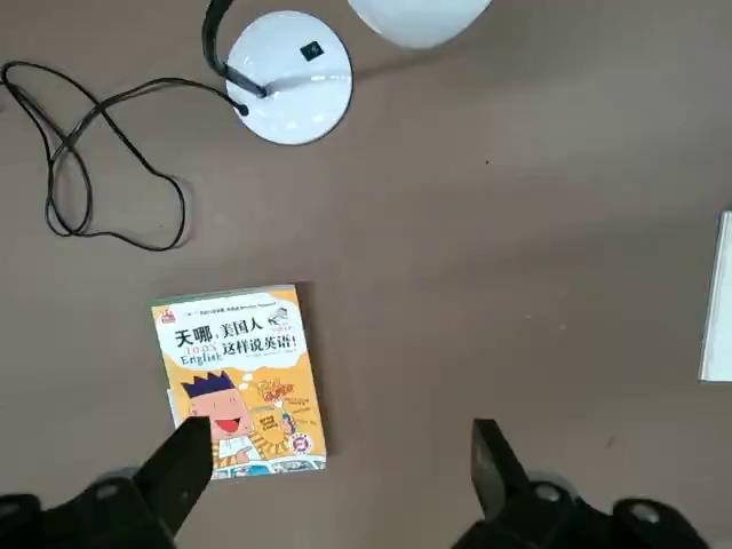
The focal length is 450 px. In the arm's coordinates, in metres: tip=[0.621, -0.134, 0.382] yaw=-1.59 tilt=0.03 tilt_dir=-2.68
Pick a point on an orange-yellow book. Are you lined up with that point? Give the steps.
Orange-yellow book: pixel (240, 383)
Where the gripper would land: (362, 273)
Gap right in the picture ≈ -0.149 m
Gap up in the picture ≈ -0.132 m
Picture right, in the arm's axes = (cos(yaw), sin(yaw)) = (cos(-1.59), sin(-1.59)) = (-0.019, -1.000)
Picture up, in the arm's axes = (-sin(yaw), cos(yaw)) = (1.000, -0.019)
Move = gap right * picture right + gap up * picture up = -0.149 * (-0.019, -1.000) + (-0.132) * (1.000, -0.019) = (-0.129, 0.152) m
New position = tip + move = (0.621, -0.134) + (-0.129, 0.152) = (0.492, 0.018) m
Length of the move = sqrt((-0.129)^2 + 0.152^2) = 0.199 m
Lined up (within 0.02 m)? 0.199 >= 0.02, so no
